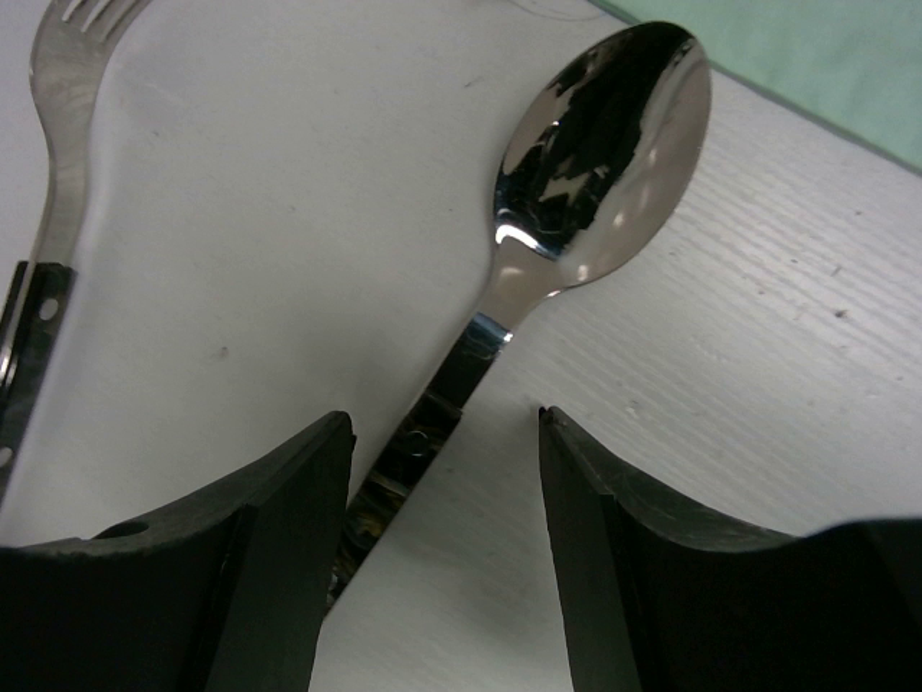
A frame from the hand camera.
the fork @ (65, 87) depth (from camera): 0.160 m
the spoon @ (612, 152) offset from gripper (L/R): right 0.039 m
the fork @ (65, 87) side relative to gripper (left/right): left
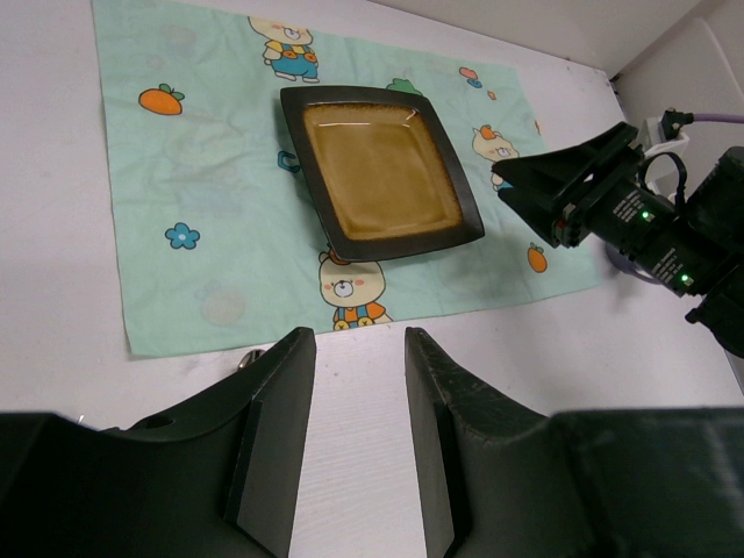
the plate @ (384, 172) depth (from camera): 0.494 m
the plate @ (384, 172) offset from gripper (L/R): right 0.017 m
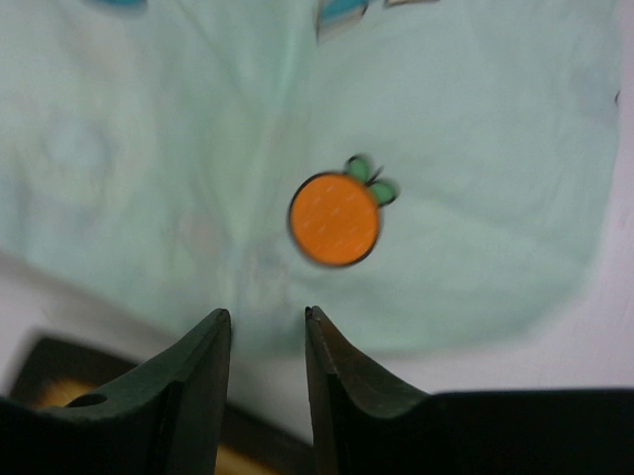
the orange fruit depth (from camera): 0.216 m
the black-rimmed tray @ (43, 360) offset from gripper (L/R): left 0.112 m
